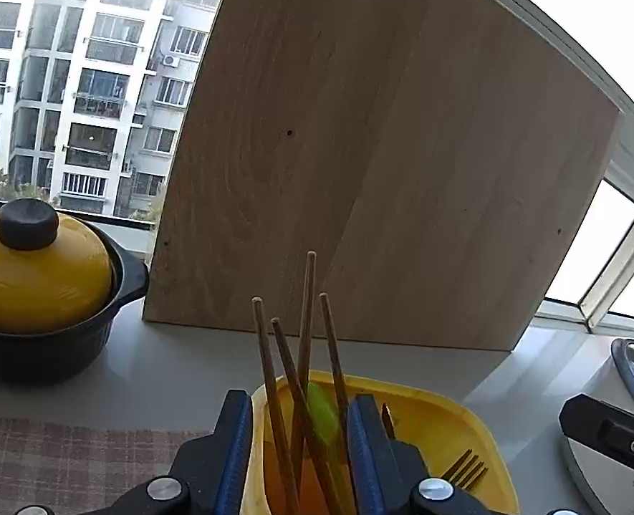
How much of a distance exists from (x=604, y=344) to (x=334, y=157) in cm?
89.1

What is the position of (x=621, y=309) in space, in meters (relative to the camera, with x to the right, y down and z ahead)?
(0.892, 0.130, 1.061)

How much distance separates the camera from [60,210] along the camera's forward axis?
450 millimetres

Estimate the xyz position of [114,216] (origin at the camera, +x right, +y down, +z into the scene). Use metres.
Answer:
(-0.237, -0.051, 0.479)

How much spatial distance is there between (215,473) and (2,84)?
47.1cm

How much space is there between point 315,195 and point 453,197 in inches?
6.31

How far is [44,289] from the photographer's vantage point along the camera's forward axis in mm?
260

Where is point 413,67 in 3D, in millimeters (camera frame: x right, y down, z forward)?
(90, -176, 376)

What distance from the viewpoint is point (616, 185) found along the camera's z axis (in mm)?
702

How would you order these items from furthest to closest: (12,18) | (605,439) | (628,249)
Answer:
(628,249) > (12,18) > (605,439)

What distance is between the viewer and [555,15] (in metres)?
0.496

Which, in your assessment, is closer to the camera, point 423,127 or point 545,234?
point 423,127

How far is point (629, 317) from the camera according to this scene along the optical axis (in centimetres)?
110.9

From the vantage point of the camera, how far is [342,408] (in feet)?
0.718

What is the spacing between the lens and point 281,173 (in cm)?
38.3

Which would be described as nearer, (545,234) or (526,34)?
(526,34)

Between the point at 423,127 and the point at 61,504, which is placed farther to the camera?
the point at 423,127

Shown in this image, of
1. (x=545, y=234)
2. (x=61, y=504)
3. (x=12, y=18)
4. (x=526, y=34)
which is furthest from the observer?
(x=545, y=234)

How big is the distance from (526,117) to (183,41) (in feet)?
1.244

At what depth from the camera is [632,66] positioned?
586 mm

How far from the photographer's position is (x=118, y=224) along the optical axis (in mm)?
475

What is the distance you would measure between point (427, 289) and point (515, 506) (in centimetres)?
33.7

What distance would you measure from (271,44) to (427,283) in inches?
12.46
